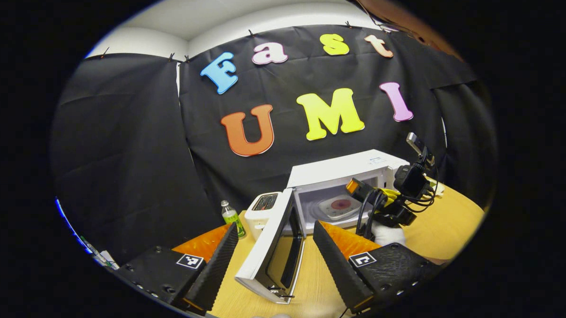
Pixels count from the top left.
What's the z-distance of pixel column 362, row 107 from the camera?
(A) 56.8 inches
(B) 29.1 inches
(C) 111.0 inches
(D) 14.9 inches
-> (B) 29.1 inches
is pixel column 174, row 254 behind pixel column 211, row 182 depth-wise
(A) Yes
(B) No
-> (B) No
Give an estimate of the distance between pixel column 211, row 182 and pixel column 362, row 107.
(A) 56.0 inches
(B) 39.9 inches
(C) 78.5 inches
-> (B) 39.9 inches
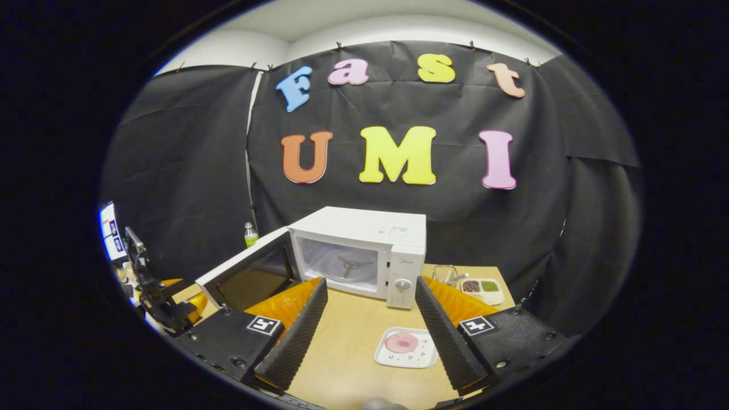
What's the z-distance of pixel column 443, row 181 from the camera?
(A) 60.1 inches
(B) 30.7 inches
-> (B) 30.7 inches
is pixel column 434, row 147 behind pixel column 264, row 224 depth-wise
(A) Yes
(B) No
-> (B) No
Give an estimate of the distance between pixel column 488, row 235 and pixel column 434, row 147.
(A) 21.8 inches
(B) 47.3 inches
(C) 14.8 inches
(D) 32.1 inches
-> (A) 21.8 inches
